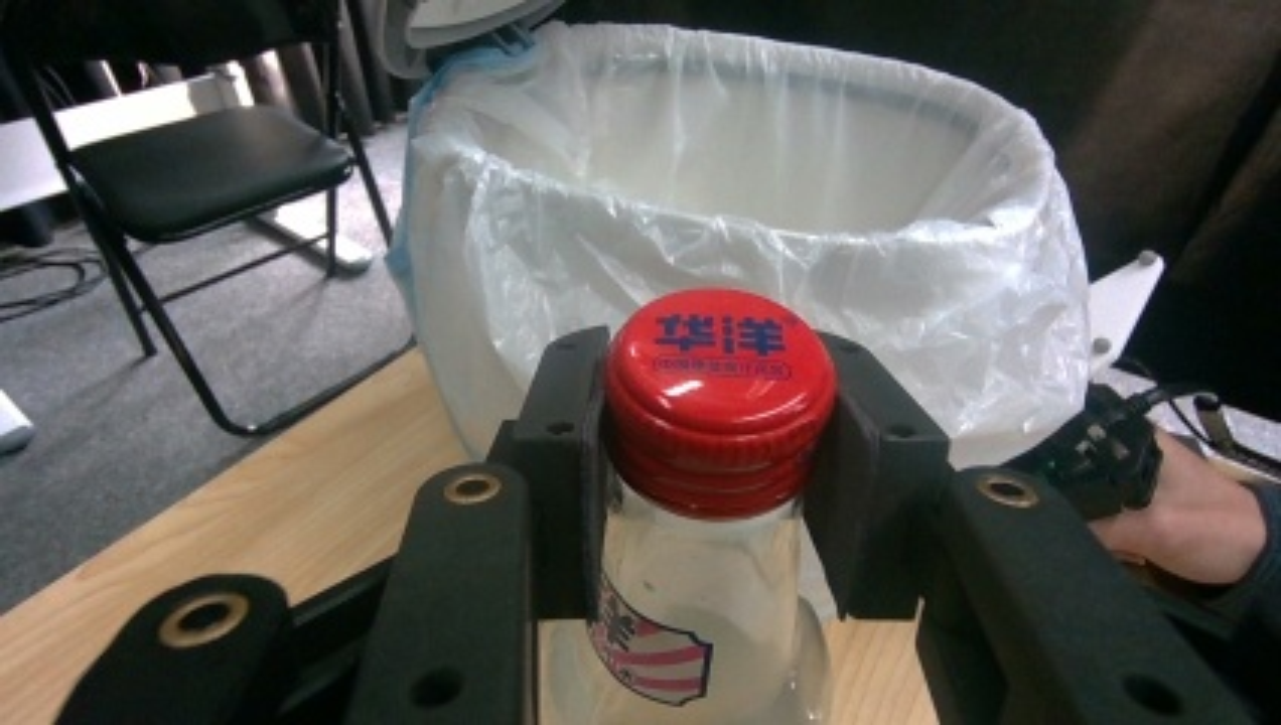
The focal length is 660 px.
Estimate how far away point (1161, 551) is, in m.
0.32
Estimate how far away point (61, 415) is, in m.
1.23
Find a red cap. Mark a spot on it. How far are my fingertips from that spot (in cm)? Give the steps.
Where the fingertips would meet: pixel (696, 406), depth ≈ 11.4 cm
Red cap: pixel (717, 367), depth ≈ 8.9 cm
Forward = object depth - fingertip depth = 8.9 - 11.4 = -2.5 cm
Right of the fingertips ≈ 0.1 cm
Down from the fingertips ≈ -0.7 cm
Distance = √(forward² + right² + down²) = √((-2.5)² + 0.1² + (-0.7)²) = 2.6 cm
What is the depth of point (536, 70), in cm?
26.6
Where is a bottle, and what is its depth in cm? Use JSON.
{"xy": [699, 650], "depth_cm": 9.5}
